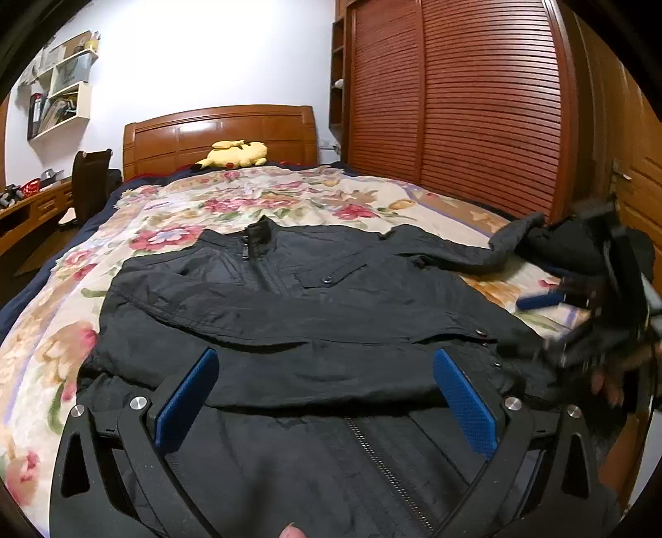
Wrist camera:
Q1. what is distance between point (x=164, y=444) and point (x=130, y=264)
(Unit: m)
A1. 0.392 meters

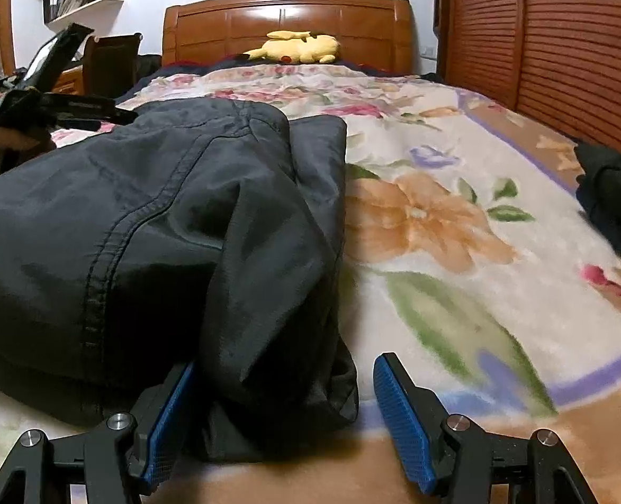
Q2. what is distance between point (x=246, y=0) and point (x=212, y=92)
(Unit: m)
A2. 1.053 meters

